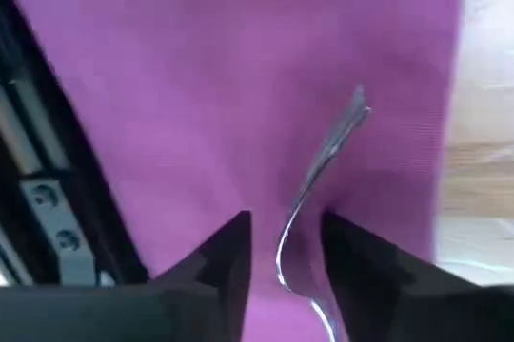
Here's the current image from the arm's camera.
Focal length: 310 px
**Question:** Need the left-right offset of the steel fork at column 323, row 166 wrt the fingertips.
**Answer:** 0.009 m right.

**Question:** the depth at the steel fork at column 323, row 166?
Options: 0.052 m | 0.014 m | 0.027 m | 0.100 m
**Answer:** 0.100 m

